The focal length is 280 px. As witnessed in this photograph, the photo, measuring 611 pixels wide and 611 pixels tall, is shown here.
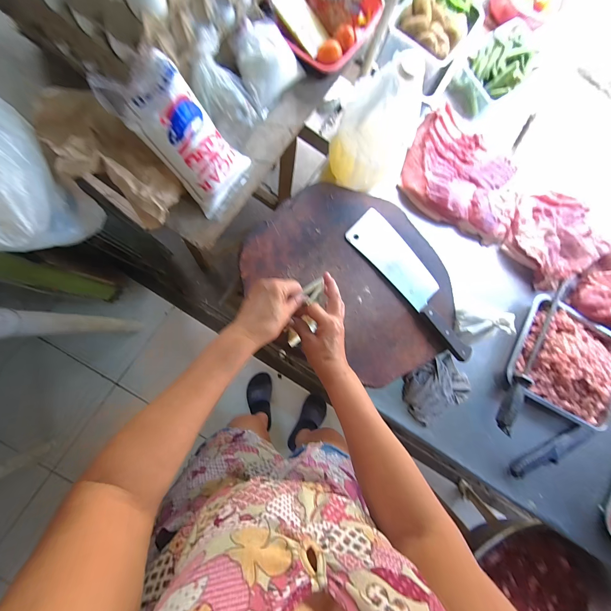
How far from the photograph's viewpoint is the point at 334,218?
57.9 cm

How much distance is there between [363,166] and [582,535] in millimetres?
1011

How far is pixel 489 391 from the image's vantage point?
27.59 inches

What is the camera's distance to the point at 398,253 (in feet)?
1.97

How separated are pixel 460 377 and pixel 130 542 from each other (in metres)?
0.70

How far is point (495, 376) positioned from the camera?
0.71 meters

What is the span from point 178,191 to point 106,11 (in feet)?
0.69

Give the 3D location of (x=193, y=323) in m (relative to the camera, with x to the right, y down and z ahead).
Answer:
(-0.508, 0.081, 1.266)

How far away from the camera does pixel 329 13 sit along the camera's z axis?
20.90 inches

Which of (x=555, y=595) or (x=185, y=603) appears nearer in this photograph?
(x=185, y=603)

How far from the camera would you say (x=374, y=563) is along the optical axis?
8.97 inches

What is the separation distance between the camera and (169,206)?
46.2 centimetres

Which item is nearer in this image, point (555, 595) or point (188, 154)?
point (188, 154)

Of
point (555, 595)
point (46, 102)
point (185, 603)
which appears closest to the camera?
point (185, 603)

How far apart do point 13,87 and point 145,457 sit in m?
0.65

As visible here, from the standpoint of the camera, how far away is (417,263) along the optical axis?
60.4 centimetres

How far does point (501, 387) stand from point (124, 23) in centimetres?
96.2

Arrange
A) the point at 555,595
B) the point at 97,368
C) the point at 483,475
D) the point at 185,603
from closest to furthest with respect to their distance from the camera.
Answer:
the point at 185,603
the point at 483,475
the point at 555,595
the point at 97,368

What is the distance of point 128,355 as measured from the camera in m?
1.19

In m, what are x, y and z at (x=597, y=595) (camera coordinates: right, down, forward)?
(0.847, 0.841, 0.813)

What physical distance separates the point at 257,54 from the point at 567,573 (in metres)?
1.56

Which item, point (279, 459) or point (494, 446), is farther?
point (494, 446)

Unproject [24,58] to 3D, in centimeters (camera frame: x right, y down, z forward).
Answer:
(-46.5, -41.0, 46.4)
